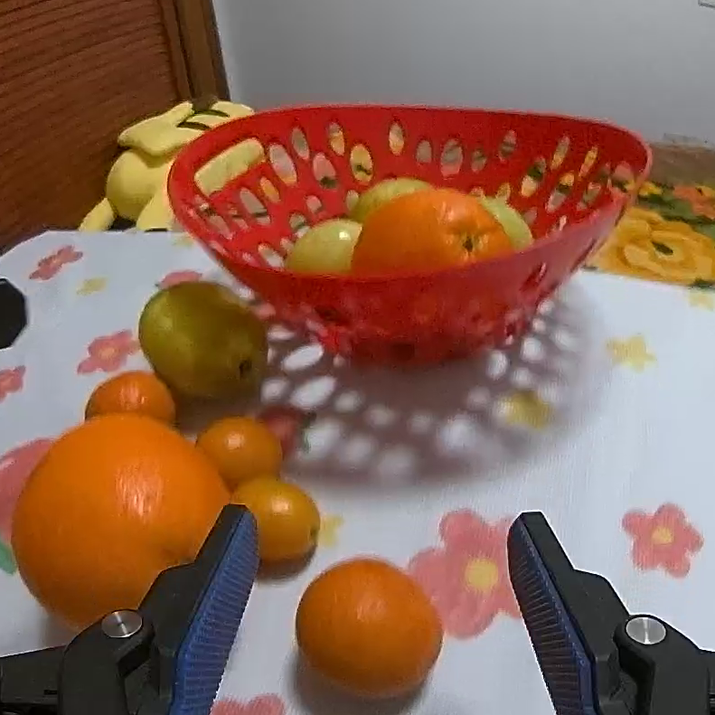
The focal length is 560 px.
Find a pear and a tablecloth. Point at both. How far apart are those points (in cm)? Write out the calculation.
Pear: at (203, 341), depth ≈ 24.3 cm
Tablecloth: at (624, 463), depth ≈ 23.0 cm
Difference in the image plane ≈ 19.6 cm
Depth difference = 24.3 − 23.0 = 1.3 cm
Straight-line distance = √(difference in the image plane² + depth difference²) = √(19.6² + 1.3²) = 19.6 cm
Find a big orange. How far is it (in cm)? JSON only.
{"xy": [117, 517], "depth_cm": 13.9}
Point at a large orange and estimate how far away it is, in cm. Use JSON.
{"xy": [434, 232], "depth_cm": 23.0}
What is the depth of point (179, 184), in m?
0.263
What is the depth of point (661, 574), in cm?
18.7
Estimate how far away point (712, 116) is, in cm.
165.9
